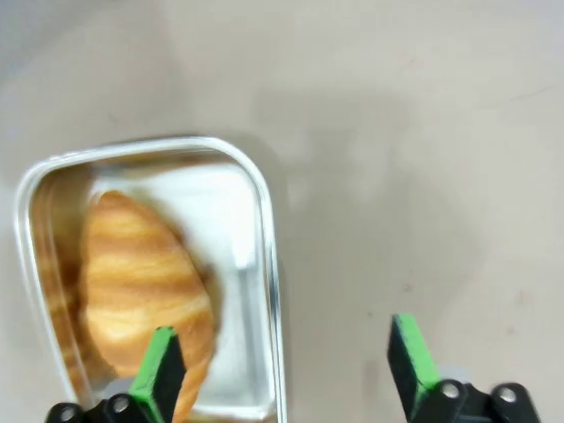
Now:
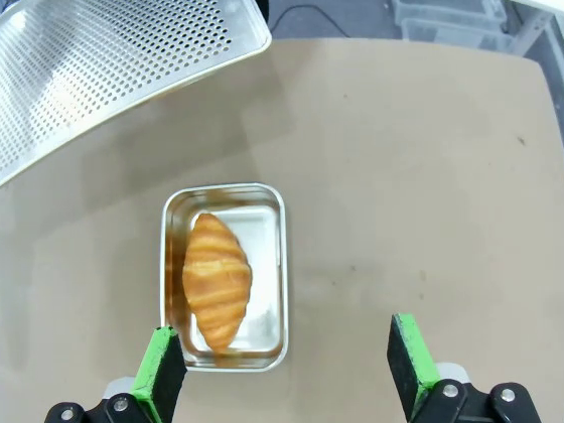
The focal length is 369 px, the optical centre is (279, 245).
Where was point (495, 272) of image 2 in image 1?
out of view
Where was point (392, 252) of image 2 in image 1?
[479, 258]
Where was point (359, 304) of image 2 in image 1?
hidden
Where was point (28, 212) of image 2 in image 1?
out of view
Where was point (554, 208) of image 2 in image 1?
out of view
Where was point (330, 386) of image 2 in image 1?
out of view
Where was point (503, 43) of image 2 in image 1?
out of view
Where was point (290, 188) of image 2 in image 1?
[286, 124]
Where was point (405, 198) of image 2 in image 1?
[512, 157]
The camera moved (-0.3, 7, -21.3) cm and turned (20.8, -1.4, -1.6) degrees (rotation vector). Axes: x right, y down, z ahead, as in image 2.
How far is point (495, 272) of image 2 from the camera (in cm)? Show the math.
Same point in image 1: out of view, so can't triangulate
Depth ≈ 36.8 cm
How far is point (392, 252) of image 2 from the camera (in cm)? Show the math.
Same point in image 1: (479, 258)
Lens distortion: too large to triangulate
Depth ≈ 38.6 cm
